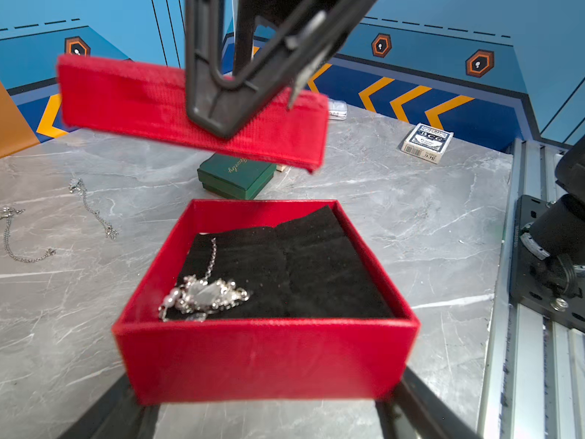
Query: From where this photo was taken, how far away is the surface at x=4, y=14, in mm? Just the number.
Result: 351
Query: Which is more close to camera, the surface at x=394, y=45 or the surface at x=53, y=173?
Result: surface at x=53, y=173
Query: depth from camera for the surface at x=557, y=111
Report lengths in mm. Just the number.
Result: 503
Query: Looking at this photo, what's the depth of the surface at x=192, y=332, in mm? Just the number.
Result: 62
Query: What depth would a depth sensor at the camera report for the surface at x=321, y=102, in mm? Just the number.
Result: 76
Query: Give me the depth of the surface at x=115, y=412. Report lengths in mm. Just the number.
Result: 58
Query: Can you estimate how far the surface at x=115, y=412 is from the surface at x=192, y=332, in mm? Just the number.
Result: 26
